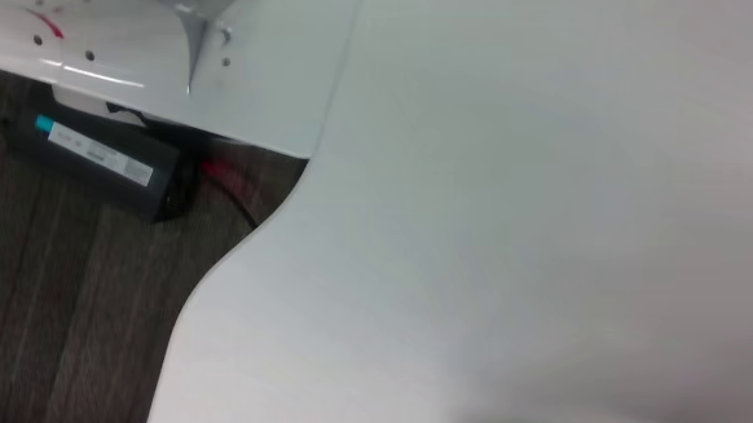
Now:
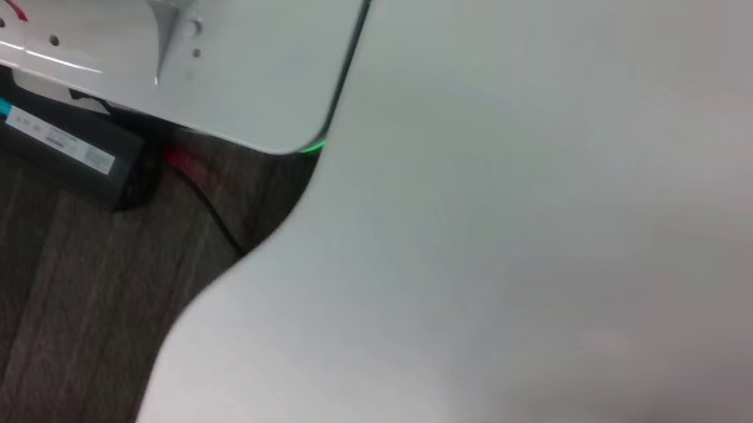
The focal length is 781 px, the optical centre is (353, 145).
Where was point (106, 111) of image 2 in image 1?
[143, 124]
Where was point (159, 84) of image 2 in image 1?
[191, 94]
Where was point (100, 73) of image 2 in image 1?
[134, 85]
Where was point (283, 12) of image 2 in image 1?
[309, 18]
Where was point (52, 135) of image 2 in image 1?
[92, 149]
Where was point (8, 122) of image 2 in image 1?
[50, 138]
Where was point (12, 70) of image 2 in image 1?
[52, 87]
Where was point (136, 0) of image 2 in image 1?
[167, 13]
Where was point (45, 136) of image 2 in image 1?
[86, 150]
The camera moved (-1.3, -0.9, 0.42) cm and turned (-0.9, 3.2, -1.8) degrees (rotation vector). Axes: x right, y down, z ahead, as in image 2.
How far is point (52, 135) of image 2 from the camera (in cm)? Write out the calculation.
Match in image 1: (92, 149)
Lens distortion: small
Without the rotation = (92, 149) rotated by (0.9, -3.2, 1.8) degrees = (43, 128)
Disparity in x = 43 - 52 = -9 px, too small to triangulate
Depth ~ 91.3 cm
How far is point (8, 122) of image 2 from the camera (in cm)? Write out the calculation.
Match in image 1: (50, 138)
Lens distortion: small
Without the rotation = (50, 138) rotated by (0.9, -3.2, 1.8) degrees = (-1, 115)
Disparity in x = -1 - 8 = -9 px, too small to triangulate
Depth ~ 92.2 cm
